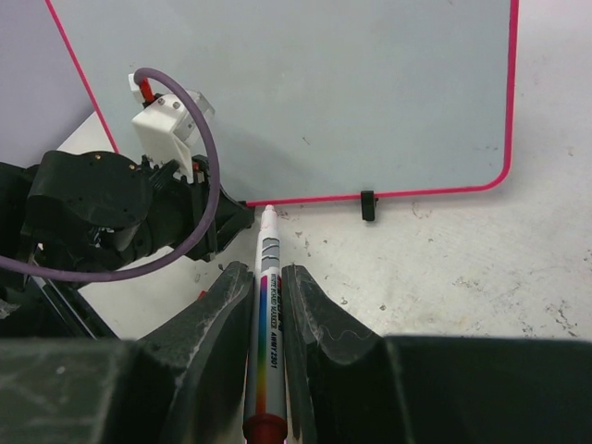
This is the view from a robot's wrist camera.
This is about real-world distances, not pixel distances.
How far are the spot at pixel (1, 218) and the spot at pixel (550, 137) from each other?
49.3 cm.
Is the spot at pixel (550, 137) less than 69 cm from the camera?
Yep.
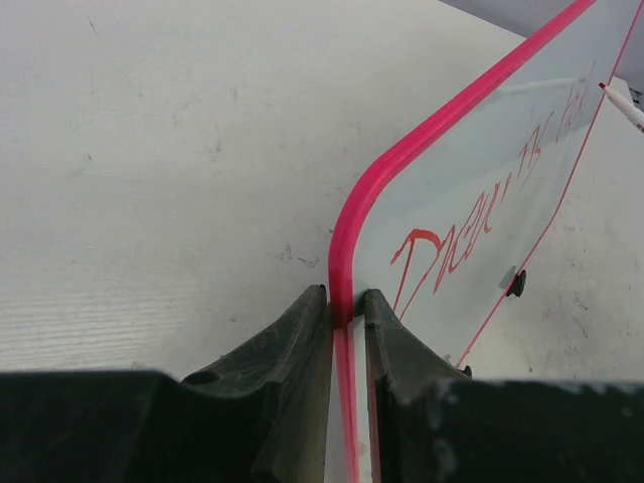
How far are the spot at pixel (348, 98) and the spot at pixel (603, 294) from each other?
43.7 cm.
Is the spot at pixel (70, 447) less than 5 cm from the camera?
Yep.
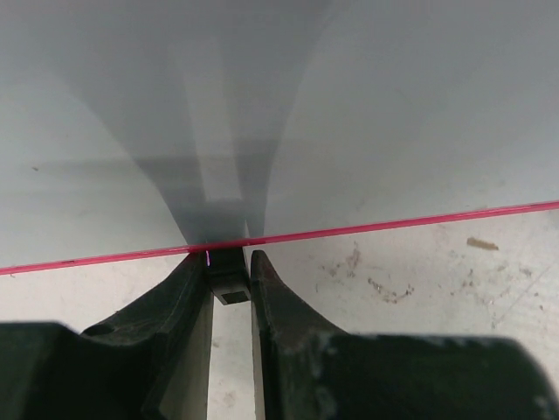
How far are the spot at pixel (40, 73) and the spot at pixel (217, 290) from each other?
10.8 cm.
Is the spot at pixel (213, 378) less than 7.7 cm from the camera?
Nope.
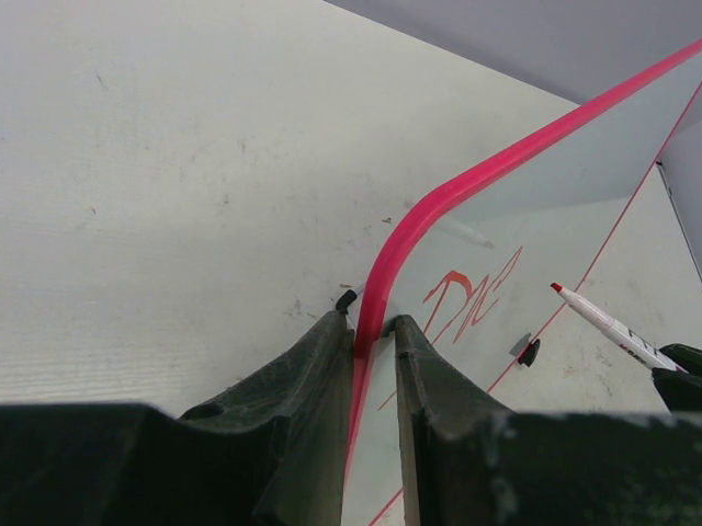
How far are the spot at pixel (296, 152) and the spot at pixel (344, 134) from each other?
6.7 cm.
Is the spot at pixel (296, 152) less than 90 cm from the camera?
Yep.
